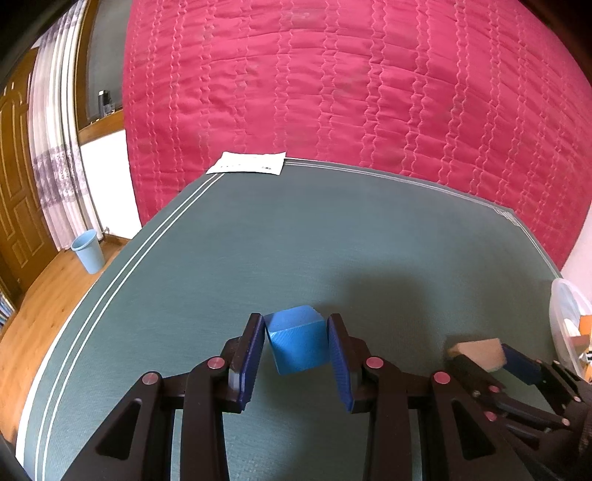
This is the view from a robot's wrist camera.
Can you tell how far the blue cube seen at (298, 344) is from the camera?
around 10.6 centimeters

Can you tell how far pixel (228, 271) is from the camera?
around 21.3 centimeters

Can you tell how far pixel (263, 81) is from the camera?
around 39.2 centimeters

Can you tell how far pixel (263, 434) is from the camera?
around 11.0 centimeters

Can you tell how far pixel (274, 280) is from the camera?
around 20.8 centimeters

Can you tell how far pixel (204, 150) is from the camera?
around 50.9 centimeters

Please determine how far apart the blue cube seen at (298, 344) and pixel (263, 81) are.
around 53.1 centimeters

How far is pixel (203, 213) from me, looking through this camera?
around 29.2 centimeters

